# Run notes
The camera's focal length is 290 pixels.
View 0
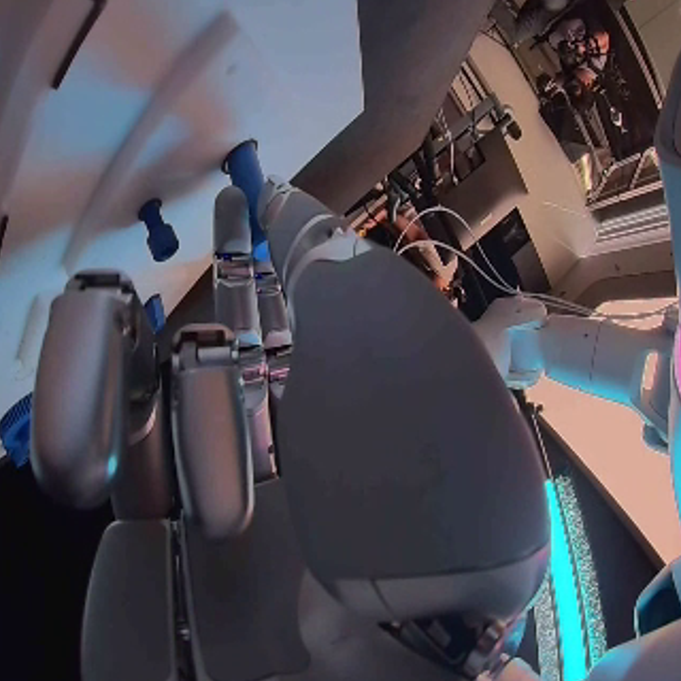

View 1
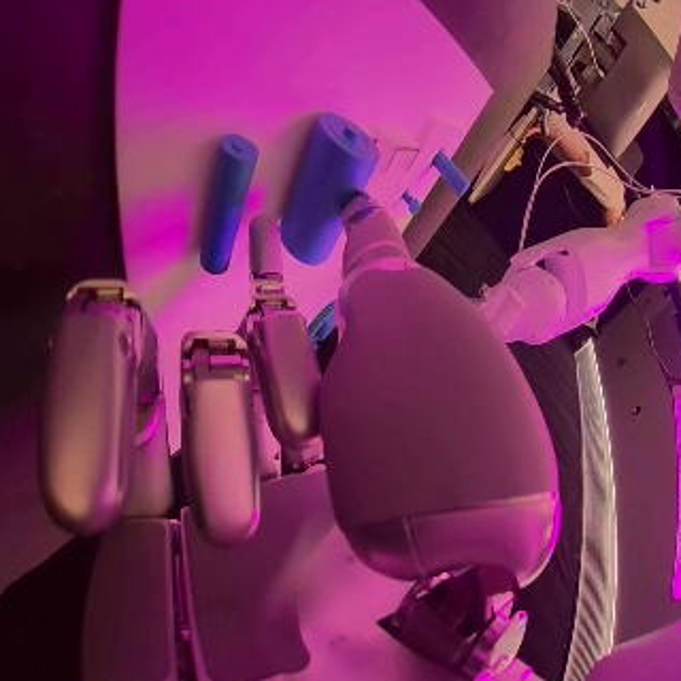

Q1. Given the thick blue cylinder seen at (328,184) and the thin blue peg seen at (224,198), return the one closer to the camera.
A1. thin blue peg

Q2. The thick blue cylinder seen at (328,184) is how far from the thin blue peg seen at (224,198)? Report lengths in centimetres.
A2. 5.0

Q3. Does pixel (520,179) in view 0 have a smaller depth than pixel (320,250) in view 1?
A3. No

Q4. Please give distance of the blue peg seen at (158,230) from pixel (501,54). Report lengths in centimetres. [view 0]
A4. 329.5

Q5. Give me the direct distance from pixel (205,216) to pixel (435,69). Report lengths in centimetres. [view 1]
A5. 16.6

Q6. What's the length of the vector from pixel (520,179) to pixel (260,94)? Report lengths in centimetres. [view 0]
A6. 150.7

